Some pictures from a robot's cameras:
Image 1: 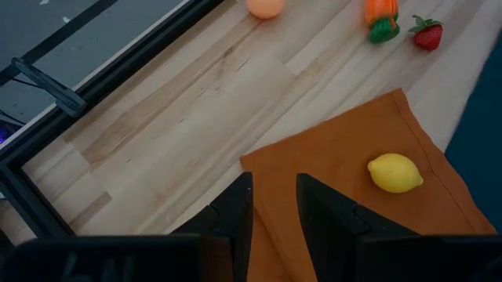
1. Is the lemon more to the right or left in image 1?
Right.
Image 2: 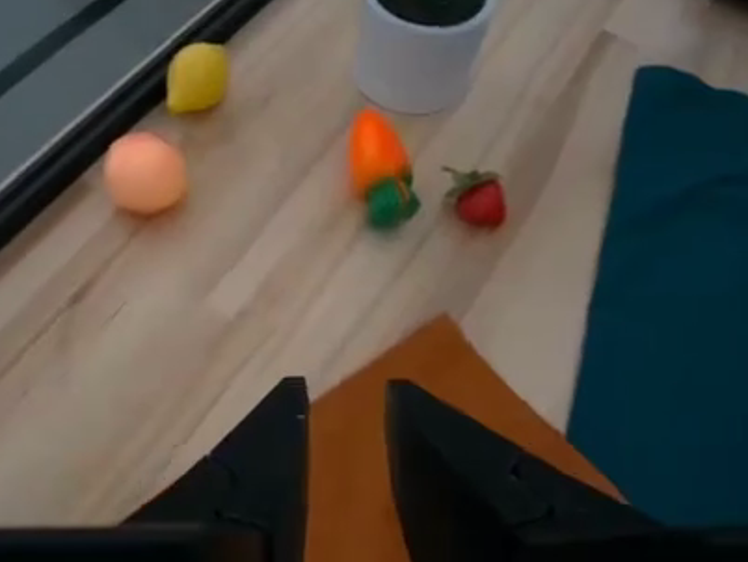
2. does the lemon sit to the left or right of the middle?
Left.
